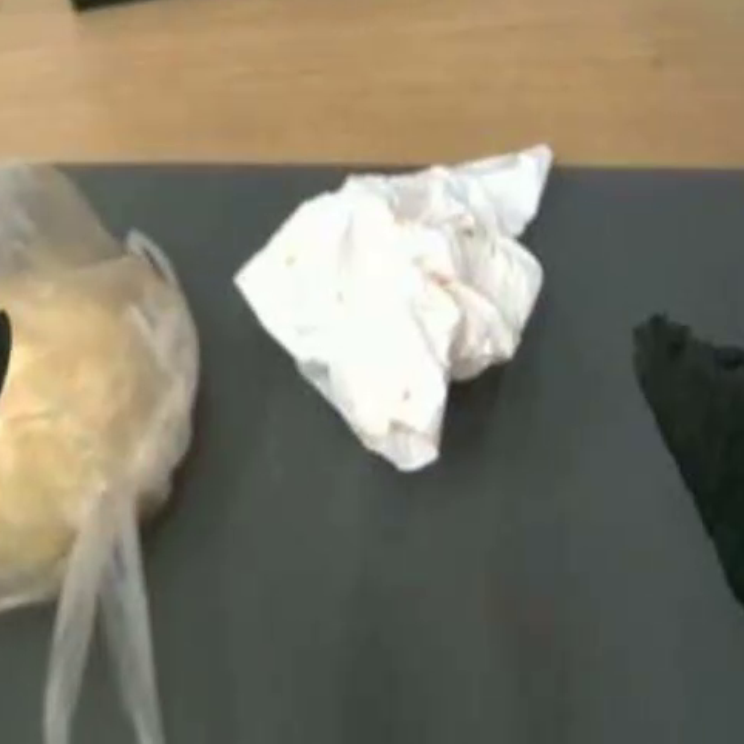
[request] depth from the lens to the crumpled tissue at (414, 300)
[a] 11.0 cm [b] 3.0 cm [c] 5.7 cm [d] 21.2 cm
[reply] [d] 21.2 cm
